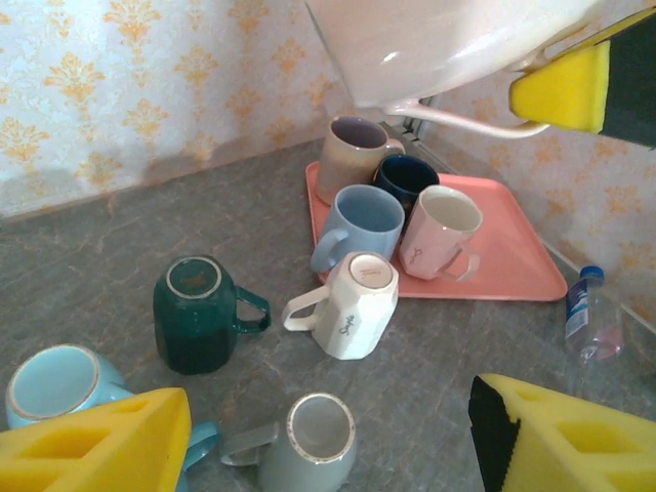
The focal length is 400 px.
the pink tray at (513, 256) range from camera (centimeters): 63.3
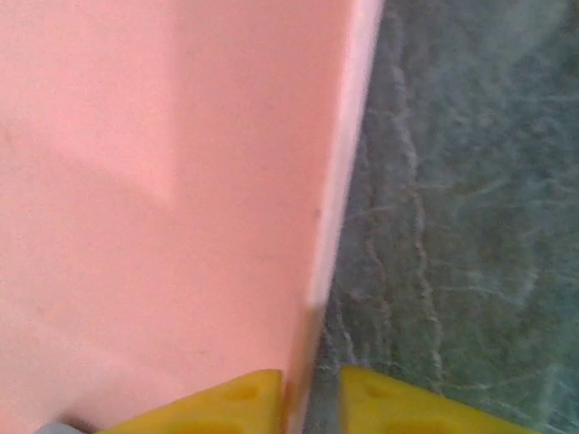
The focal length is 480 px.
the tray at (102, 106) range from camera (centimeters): 10.6
